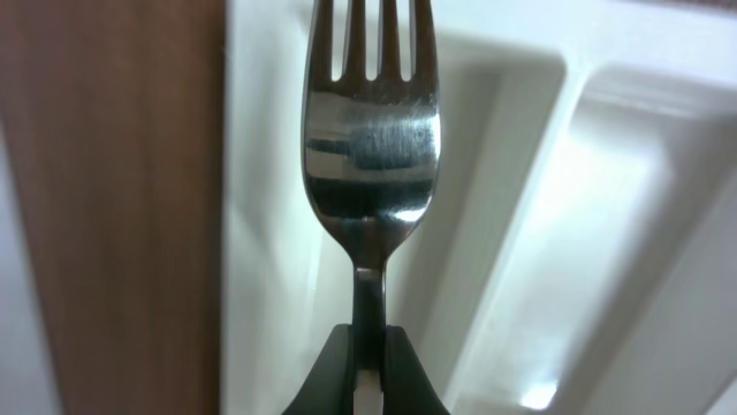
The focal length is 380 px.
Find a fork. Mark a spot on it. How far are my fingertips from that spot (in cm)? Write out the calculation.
Where the fingertips would meet: at (364, 343), depth: about 9.5 cm
Fork: at (370, 119), depth: about 7.4 cm
Forward = object depth - fingertip depth = 7.4 - 9.5 = -2.1 cm
Right of the fingertips: about 0.1 cm
Down from the fingertips: about -5.2 cm
Straight-line distance = sqrt(forward^2 + right^2 + down^2) = sqrt((-2.1)^2 + 0.1^2 + (-5.2)^2) = 5.6 cm
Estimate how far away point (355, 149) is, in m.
0.074
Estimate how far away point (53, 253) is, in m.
0.274
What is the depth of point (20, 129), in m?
0.237
